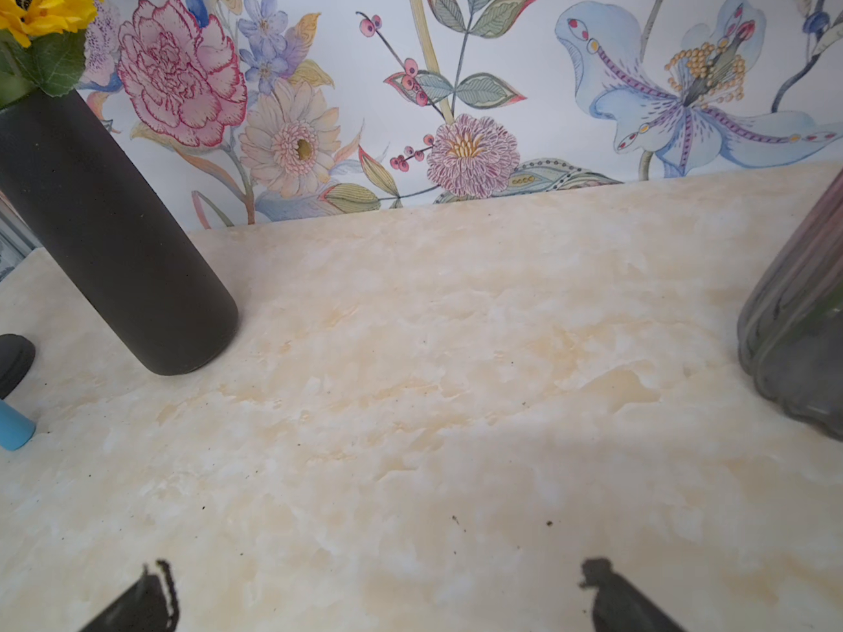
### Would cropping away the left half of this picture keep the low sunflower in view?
No

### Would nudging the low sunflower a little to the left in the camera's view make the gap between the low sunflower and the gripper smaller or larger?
Larger

